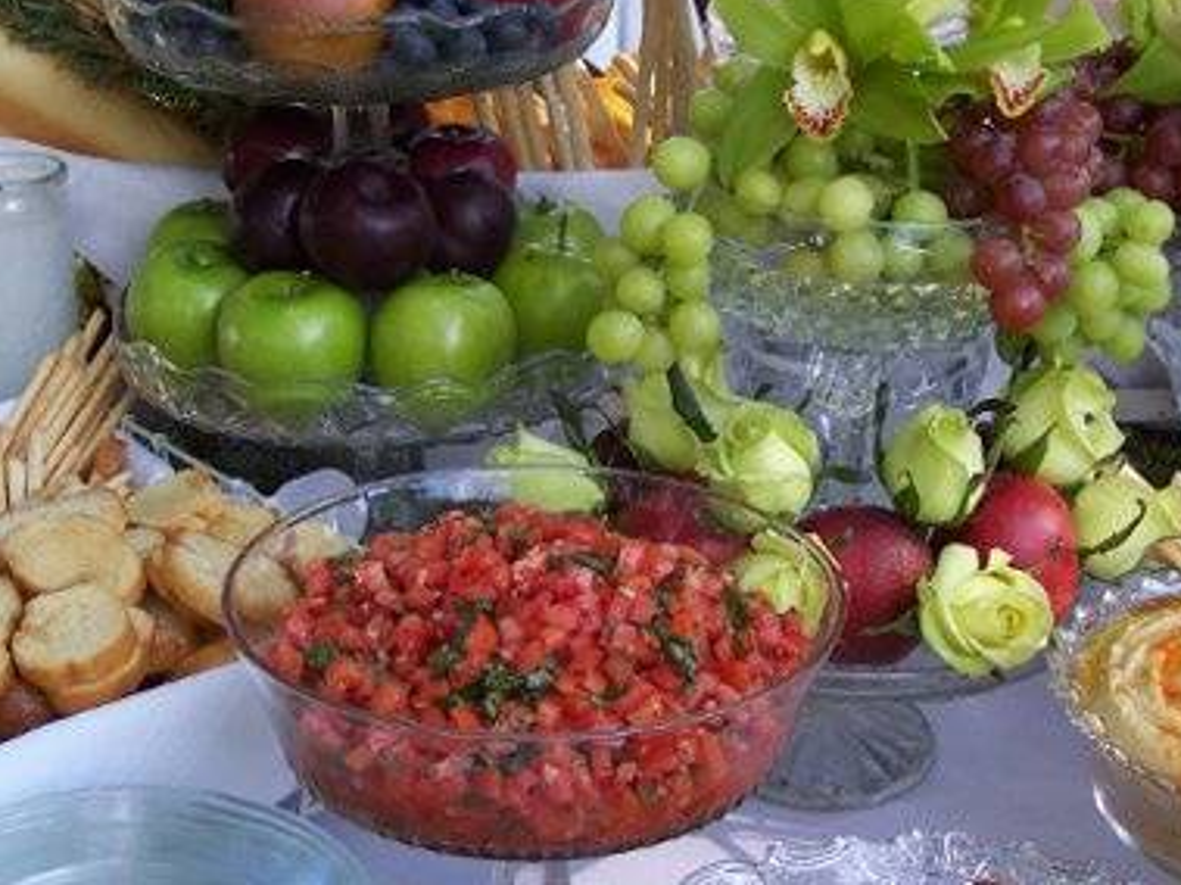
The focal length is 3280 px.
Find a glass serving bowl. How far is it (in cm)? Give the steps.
Location: (525, 768)
Edge pixels: (257, 687), (786, 730)
Size in the image = √((786 − 257)² + (730 − 687)²) = 531 px
True size ≈ 20.9 cm
Depth = focal length × true size ÷ size in the image = 3280 × 20.9 ÷ 531 = 129.1 cm
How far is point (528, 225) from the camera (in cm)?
181.1
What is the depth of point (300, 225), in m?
1.75
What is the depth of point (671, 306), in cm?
154.2
